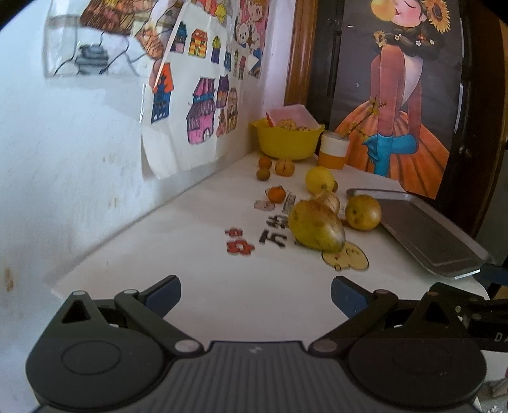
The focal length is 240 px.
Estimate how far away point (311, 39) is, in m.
0.589
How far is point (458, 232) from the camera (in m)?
0.336
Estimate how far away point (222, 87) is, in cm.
36.8
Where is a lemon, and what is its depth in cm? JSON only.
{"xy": [320, 179], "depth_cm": 40.8}
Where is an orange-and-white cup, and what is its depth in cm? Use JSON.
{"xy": [332, 157], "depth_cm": 61.0}
